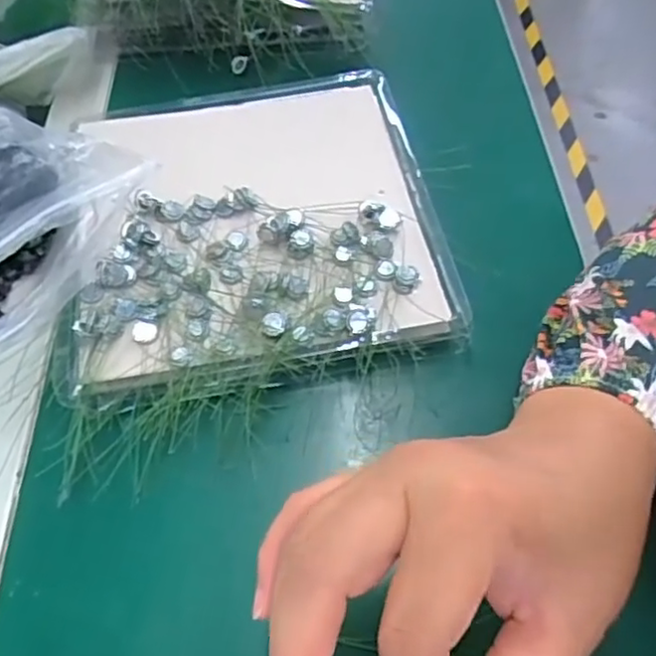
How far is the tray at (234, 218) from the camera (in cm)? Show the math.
Endpoints: (50, 373), (468, 301)
Actual size: about 24.5 cm
Size in the image = sqrt((468 - 50)^2 + (373 - 301)^2) = 424 px
Focal length: about 660 px
Distance from the camera = focal length * actual size / size in the image = 660 * 24.5 / 424 = 38.1 cm
